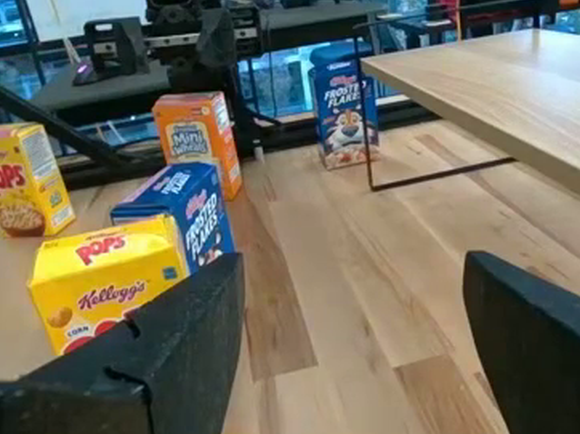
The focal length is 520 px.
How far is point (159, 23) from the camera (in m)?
0.552
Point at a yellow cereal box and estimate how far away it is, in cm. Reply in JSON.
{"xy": [10, 156], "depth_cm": 55.1}
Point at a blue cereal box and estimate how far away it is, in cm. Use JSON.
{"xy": [338, 93], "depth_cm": 63.8}
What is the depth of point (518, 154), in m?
0.265
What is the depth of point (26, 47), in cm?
340.2
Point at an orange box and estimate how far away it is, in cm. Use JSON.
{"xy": [193, 117], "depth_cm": 56.8}
